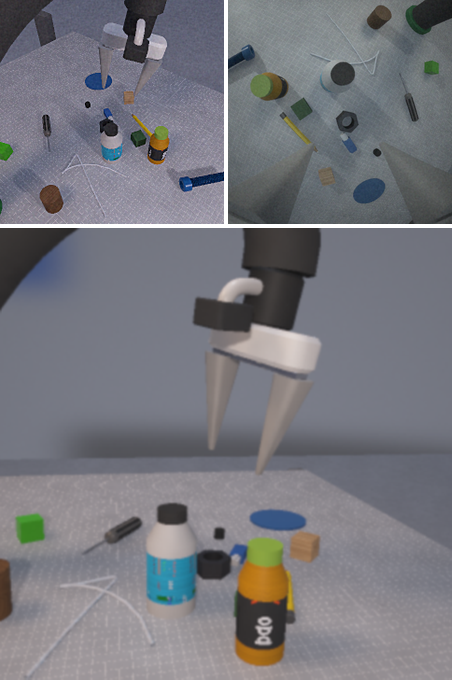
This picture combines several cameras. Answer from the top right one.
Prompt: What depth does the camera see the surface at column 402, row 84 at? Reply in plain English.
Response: Estimated at 0.302 m.

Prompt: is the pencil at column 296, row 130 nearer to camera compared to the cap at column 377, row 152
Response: Yes.

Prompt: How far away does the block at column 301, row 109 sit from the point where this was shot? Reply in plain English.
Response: That's 0.243 m.

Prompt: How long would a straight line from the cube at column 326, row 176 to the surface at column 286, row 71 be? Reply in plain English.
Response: About 0.230 m, straight-line.

